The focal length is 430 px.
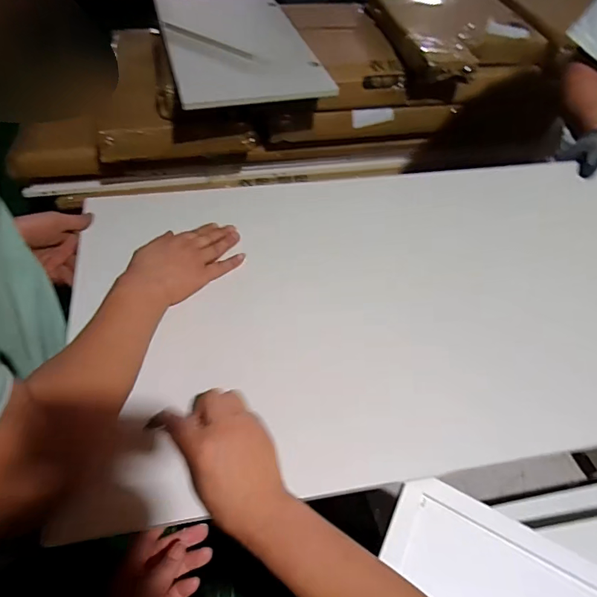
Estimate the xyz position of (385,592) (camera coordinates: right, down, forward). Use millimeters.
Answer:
(62, 212, 306)

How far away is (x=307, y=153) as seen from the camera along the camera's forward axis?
4.345ft

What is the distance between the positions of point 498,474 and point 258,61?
107.7 centimetres

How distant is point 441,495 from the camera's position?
446mm

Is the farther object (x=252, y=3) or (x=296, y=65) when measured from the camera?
(x=252, y=3)

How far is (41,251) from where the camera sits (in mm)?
528

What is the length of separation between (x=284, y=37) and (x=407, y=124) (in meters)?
0.427

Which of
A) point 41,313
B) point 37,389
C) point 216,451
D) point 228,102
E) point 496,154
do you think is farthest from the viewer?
point 496,154

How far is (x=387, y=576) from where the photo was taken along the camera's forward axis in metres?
0.317

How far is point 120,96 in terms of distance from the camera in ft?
4.717

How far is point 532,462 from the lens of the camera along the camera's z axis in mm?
654

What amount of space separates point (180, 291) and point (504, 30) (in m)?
1.223

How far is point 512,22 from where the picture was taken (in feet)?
4.064

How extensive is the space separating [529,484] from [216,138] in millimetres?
1073

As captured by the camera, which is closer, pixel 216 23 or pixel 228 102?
pixel 228 102

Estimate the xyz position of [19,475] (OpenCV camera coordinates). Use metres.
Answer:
(-0.179, 0.113, 0.267)

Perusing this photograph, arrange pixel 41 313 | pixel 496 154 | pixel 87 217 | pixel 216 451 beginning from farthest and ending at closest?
pixel 496 154 → pixel 87 217 → pixel 41 313 → pixel 216 451

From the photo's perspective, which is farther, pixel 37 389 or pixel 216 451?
pixel 216 451

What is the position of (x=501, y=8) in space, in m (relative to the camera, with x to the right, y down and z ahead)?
(0.590, -0.846, 1.286)

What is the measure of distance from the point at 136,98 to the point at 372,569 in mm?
1566

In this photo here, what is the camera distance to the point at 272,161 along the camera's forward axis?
1336 mm

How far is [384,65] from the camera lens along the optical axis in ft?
3.896

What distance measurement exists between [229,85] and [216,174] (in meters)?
0.339
